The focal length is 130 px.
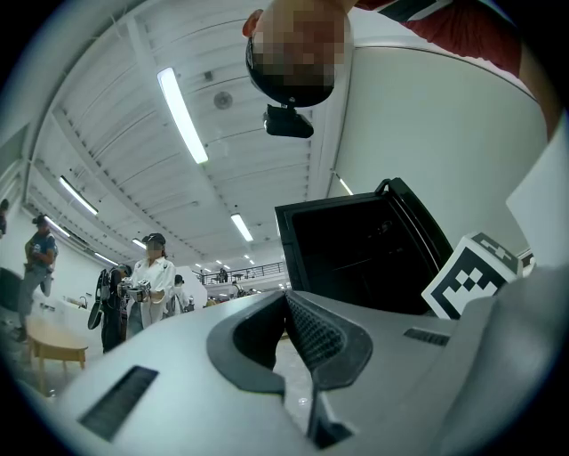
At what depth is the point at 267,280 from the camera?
162.92 inches

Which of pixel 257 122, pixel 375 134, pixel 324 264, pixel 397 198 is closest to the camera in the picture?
pixel 397 198

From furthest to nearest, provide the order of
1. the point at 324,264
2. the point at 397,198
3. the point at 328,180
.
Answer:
the point at 328,180 → the point at 324,264 → the point at 397,198

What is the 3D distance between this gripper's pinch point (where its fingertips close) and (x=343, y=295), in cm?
48.9

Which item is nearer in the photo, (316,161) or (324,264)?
(324,264)

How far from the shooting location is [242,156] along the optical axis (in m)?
2.11

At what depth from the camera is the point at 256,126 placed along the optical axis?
174.9 centimetres

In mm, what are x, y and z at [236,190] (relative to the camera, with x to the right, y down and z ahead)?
(-986, -756, 2687)

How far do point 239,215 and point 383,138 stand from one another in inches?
109.15

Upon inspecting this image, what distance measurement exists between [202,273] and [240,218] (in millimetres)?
3005

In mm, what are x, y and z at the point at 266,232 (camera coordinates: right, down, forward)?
(-536, 189, 4265)

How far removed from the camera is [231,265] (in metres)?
4.33

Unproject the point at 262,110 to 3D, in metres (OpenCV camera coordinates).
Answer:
(-0.290, -1.651, 1.568)

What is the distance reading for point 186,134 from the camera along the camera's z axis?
1236 mm

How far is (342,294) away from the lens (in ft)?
1.57

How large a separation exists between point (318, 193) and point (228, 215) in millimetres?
2228

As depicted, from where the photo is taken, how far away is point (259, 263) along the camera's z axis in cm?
434.5

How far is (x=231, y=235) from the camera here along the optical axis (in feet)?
13.17

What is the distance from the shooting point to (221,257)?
4331 millimetres

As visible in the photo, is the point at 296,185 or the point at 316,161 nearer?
the point at 316,161

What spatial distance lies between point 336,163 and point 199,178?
2605 mm

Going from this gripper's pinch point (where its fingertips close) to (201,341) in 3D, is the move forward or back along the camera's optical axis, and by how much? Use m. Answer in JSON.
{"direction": "back", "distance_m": 0.062}

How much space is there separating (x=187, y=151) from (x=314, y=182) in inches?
96.41

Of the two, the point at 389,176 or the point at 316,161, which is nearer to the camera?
the point at 389,176

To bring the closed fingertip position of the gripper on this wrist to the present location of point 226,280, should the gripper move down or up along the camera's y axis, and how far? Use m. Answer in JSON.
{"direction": "down", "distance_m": 1.764}

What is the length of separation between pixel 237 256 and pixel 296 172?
3293mm

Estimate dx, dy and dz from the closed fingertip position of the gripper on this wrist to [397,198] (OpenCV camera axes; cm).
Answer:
(32.8, -13.5, 20.9)
